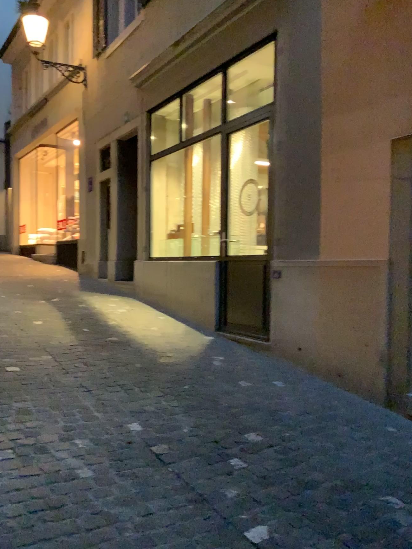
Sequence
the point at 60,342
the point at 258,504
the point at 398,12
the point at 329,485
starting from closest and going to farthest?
the point at 258,504
the point at 329,485
the point at 398,12
the point at 60,342

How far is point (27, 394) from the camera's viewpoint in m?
3.57

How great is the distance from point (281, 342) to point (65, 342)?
2.12m

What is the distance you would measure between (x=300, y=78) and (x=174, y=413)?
3154mm

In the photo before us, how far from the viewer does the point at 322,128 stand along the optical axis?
4347 millimetres

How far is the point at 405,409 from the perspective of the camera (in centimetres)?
363

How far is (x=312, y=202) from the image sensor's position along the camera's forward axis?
4.46 meters

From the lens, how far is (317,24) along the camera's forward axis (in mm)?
4432

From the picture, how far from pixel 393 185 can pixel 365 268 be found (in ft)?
2.20

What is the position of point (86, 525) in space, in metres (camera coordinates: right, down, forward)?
(-0.51, 1.08, 2.16)

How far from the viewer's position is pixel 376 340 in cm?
384

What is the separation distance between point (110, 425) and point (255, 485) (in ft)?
3.45

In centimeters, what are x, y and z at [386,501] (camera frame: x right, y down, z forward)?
(91, 115, 255)

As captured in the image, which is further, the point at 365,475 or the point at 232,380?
the point at 232,380

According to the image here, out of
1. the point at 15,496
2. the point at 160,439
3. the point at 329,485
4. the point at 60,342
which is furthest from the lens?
the point at 60,342

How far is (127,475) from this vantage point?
8.63 ft

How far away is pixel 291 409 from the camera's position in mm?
3645

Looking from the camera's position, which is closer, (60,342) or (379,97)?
(379,97)

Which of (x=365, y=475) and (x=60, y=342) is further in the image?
(x=60, y=342)

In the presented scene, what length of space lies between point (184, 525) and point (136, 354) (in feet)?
8.42

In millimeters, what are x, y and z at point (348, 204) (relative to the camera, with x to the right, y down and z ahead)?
(1155, -567, 4100)

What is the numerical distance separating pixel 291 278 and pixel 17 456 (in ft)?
9.43

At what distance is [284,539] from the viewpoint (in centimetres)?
223
